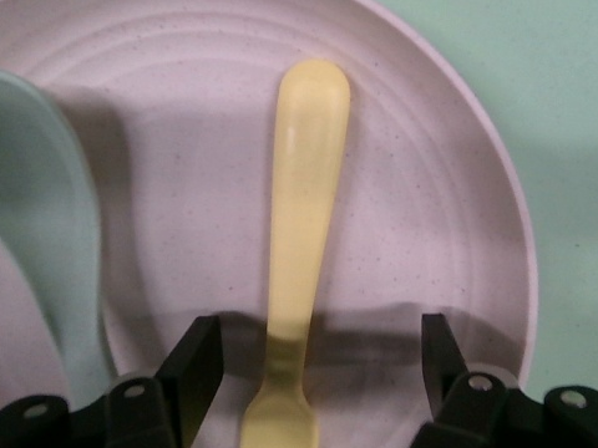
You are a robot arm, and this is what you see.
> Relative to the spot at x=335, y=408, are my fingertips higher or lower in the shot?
higher
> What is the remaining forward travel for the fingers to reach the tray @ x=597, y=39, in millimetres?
about 7 mm
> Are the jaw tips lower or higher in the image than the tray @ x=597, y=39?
lower
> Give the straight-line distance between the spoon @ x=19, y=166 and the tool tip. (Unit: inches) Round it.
about 4 in
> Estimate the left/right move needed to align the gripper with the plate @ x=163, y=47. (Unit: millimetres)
47 mm left
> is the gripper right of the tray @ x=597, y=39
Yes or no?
no
